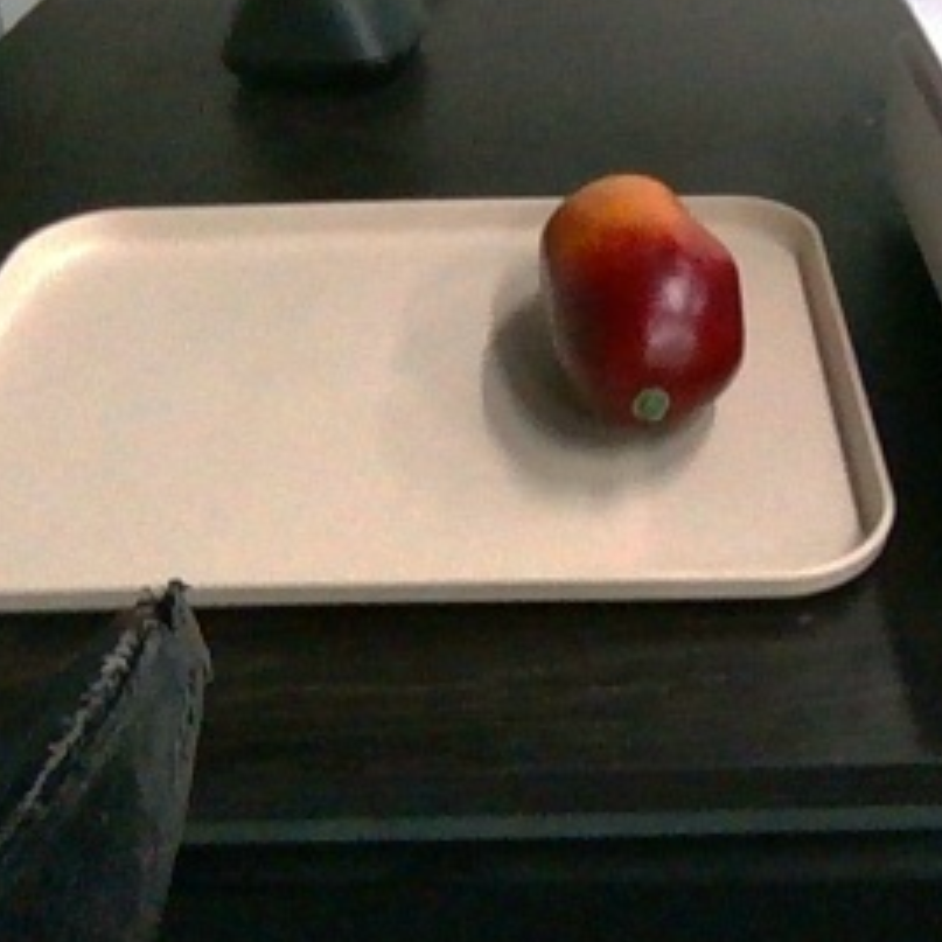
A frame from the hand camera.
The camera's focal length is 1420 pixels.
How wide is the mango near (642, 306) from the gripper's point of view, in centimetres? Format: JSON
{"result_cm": 5.9}
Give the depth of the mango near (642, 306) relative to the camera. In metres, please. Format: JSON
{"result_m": 0.415}
